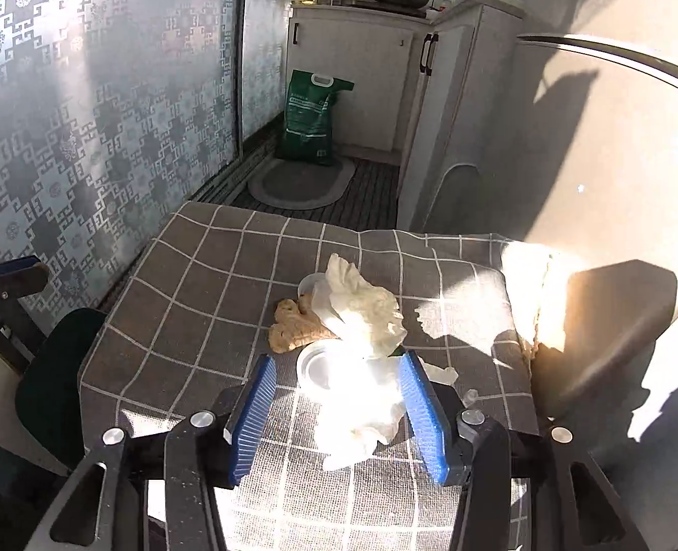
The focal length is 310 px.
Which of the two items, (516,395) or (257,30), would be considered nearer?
(516,395)

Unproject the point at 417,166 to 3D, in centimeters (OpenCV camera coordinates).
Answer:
(18.9, -26.0, 70.1)

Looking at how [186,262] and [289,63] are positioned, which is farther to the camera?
[289,63]

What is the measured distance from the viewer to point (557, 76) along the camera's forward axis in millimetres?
190

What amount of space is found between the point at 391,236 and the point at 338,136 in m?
1.267

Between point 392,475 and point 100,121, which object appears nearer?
point 392,475

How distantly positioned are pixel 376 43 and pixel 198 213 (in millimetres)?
1221

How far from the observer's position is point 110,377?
0.455ft

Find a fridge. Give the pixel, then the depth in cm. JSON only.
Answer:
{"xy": [591, 162], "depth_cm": 15.5}

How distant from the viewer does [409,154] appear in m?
0.931

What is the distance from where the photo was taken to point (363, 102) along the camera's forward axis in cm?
123.2

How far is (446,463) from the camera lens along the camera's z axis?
6.1 centimetres

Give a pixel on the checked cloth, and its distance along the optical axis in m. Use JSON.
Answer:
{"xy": [195, 300], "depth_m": 0.203}

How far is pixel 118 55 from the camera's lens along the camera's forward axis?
0.366m

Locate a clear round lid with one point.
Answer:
(320,369)

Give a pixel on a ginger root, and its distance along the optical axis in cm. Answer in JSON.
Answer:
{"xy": [295, 326], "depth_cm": 18.4}

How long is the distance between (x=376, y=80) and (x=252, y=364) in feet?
4.358

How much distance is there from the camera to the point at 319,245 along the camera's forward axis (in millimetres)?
245

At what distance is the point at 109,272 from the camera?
54.7cm

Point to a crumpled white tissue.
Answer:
[362, 422]

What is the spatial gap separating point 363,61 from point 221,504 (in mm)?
1419

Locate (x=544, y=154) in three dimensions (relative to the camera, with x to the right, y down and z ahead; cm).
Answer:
(18.8, -11.1, 22.5)

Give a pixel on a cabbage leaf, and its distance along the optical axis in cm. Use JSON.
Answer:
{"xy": [362, 305], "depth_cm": 19.6}
